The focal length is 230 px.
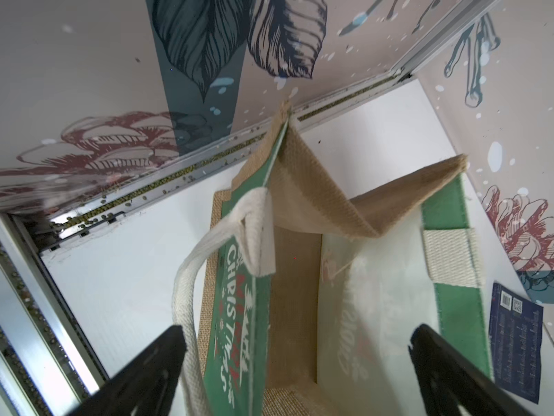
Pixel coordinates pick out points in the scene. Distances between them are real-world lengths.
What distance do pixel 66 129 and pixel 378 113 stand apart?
467 mm

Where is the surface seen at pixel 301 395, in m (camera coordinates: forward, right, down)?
(0.242, 0.027, 0.180)

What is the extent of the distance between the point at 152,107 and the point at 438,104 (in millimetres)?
600

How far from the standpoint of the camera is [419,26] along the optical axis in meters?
0.405

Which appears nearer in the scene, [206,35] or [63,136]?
[206,35]

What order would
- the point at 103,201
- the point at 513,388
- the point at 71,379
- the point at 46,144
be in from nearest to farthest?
the point at 46,144 < the point at 71,379 < the point at 103,201 < the point at 513,388

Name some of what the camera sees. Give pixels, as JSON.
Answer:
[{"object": "canvas bag", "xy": [291, 287]}]

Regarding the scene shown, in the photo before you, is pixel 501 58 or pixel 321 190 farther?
pixel 501 58

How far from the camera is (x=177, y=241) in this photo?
314mm

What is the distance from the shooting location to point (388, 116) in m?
0.458

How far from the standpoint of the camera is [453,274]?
16.1 cm

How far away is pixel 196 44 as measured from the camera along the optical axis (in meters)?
0.198

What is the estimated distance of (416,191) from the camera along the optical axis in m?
0.162

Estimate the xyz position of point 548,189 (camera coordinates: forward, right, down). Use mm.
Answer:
(426, 555, -36)

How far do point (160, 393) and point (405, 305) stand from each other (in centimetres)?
18.8

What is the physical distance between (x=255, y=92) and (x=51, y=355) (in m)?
0.357

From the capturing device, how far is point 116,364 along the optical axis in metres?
0.279

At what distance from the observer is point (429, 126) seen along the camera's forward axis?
1.616 ft
